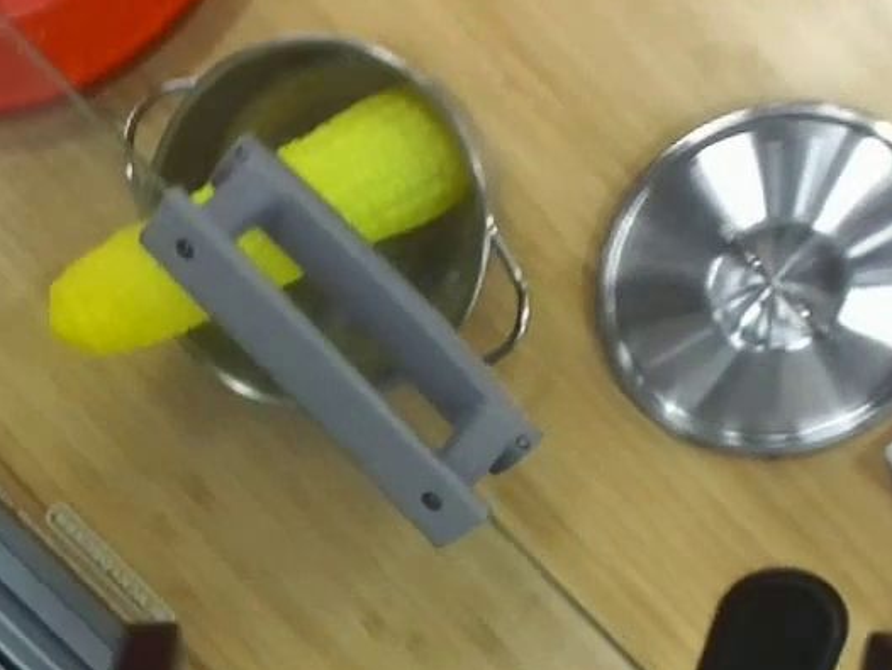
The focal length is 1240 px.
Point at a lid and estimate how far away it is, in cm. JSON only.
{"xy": [782, 263], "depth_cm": 42.5}
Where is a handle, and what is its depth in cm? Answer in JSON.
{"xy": [172, 85], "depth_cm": 45.9}
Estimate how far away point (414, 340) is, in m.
0.359
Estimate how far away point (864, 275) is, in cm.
42.1
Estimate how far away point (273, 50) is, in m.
0.415
